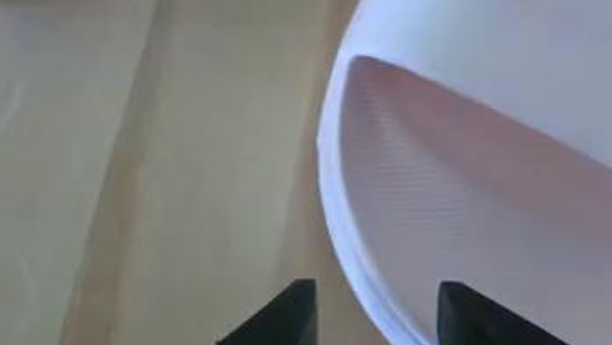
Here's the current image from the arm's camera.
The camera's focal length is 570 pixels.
alignment move for the ribbed pale pink slide near x=523, y=188? Give it in cm. A rough figure will do. Don't use digits. -> right: four centimetres, then up: one centimetre
Depth estimate for the ribbed pale pink slide near x=523, y=188, please. Give it in cm. A rough figure will do. Don't use digits. -> fourteen centimetres
